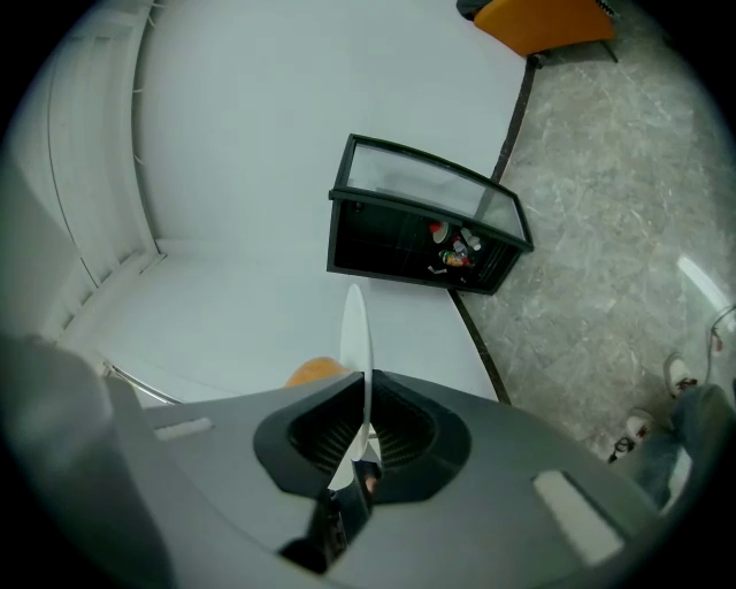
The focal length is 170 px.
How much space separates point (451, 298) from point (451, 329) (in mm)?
326

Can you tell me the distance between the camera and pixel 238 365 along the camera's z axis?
2.030 ft

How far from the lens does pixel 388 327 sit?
0.972 meters

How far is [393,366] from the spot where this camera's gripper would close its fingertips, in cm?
77.1

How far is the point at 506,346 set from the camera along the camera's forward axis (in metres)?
0.821

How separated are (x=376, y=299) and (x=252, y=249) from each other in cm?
92.7

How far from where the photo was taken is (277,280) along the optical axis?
104.0 centimetres

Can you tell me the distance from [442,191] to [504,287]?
674mm

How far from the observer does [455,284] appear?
889mm

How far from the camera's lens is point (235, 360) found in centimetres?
62.6

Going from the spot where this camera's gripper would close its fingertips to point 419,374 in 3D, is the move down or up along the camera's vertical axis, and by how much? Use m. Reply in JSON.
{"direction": "down", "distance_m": 0.360}

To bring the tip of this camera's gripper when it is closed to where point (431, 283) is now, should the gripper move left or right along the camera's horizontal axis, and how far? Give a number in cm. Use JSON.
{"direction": "right", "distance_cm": 32.7}

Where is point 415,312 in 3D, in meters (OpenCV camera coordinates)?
(0.302, 0.141, 1.107)

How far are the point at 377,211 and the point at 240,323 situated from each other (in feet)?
3.070

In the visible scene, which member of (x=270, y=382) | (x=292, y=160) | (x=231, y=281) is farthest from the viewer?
(x=231, y=281)

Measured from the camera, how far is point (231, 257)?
1075mm

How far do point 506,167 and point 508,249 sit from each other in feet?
1.936

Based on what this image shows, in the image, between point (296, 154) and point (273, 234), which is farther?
point (273, 234)

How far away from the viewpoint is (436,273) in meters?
0.907

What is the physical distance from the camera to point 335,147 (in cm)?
73.5

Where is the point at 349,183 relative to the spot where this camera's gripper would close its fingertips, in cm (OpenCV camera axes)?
(-6.8, -44.3, 46.3)

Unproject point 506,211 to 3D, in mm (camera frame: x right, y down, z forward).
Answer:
(735, -428, 740)

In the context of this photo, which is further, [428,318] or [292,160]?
[428,318]

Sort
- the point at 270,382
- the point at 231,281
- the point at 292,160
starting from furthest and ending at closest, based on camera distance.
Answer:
the point at 231,281 > the point at 292,160 > the point at 270,382

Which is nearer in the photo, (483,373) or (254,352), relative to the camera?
(254,352)

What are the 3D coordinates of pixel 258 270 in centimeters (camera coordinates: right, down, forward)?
(-75.4, -13.4, 105.5)

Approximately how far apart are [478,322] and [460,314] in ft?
0.472
